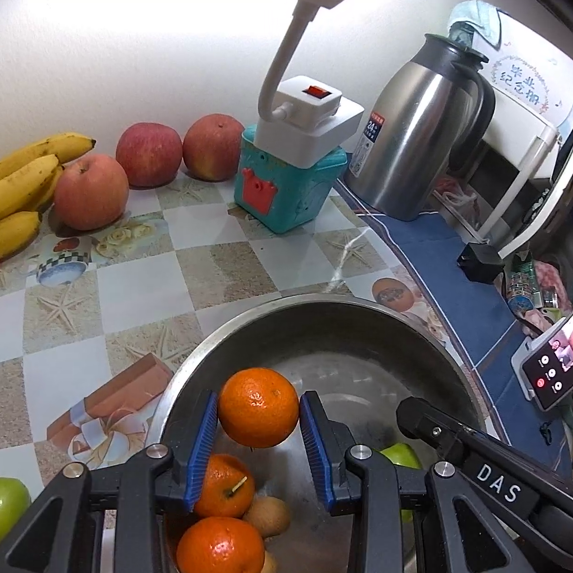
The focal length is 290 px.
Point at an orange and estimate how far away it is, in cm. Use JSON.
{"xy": [259, 405], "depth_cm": 11.0}
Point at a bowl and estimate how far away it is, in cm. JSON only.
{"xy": [365, 356], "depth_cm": 20.3}
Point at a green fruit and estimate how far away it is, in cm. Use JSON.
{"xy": [401, 453], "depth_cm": 14.1}
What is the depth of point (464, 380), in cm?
17.5
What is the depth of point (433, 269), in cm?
29.4
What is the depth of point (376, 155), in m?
0.295
